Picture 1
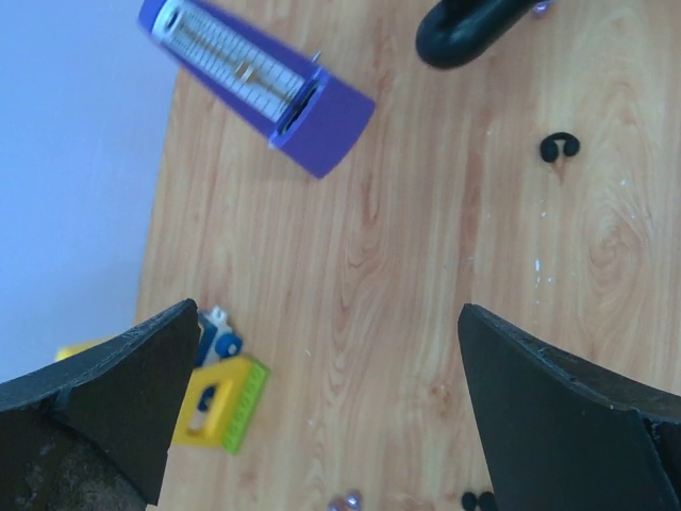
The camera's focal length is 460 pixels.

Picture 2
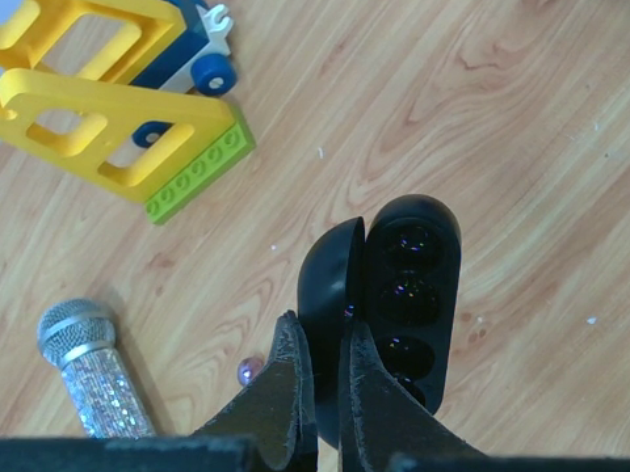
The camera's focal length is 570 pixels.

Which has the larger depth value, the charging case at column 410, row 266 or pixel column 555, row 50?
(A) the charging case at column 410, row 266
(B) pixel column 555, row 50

(B)

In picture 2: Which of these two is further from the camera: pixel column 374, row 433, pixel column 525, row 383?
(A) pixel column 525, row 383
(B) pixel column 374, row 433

(A)

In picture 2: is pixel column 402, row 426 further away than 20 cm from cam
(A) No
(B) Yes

(A)

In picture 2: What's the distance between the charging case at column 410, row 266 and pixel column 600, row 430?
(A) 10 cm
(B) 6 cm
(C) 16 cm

(C)

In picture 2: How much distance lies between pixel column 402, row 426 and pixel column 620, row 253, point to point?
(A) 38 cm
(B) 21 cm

(B)

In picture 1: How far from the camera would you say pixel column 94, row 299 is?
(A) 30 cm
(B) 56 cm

(B)

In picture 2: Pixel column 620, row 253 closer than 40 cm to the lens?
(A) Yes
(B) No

(A)

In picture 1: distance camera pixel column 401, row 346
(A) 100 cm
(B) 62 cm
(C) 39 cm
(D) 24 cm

(C)

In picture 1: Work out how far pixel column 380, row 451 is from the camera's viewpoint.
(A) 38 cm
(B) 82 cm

(A)

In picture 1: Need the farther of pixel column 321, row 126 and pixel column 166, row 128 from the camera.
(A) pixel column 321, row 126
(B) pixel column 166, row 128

(B)

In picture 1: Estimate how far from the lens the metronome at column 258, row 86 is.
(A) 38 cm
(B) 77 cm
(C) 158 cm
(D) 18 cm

(A)

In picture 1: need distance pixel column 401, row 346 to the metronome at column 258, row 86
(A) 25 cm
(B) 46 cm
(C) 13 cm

(A)

